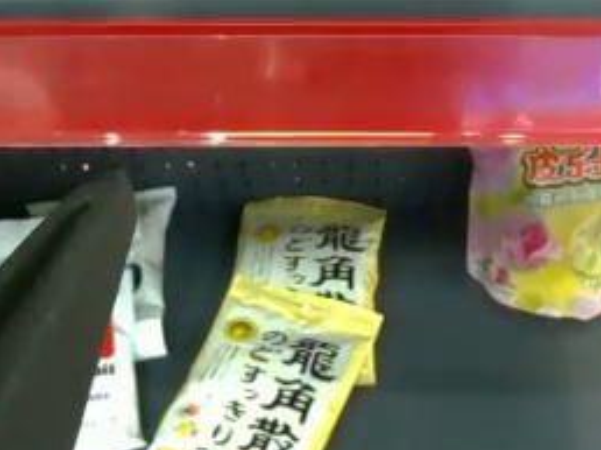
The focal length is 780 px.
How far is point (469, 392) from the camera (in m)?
0.62
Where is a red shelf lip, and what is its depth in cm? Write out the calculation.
Location: (320, 80)
Edges: (307, 24), (307, 139)
Apparent span = 139 - 24 = 115 px
True span ~ 3.7 cm
Distance from the camera = focal length * true span / apparent span = 780 * 3.7 / 115 = 25.1 cm
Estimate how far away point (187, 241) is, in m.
0.72
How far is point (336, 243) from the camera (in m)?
0.69
